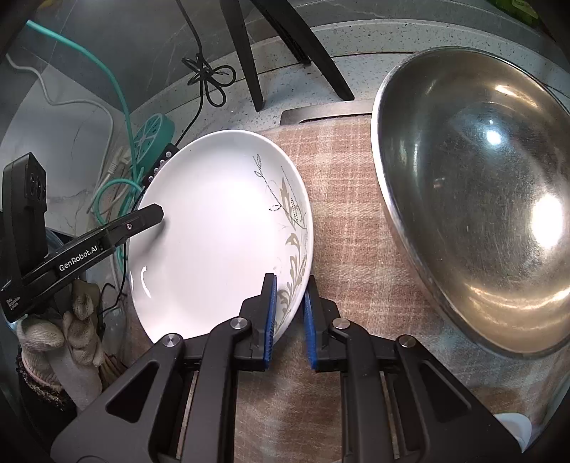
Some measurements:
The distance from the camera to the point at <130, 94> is 11.8 inches.
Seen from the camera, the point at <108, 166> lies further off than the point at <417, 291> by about 9.2 inches.
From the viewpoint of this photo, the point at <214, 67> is 10.1 inches away.
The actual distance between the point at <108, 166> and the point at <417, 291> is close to 21.0 inches.
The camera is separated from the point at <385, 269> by 4.6 inches.
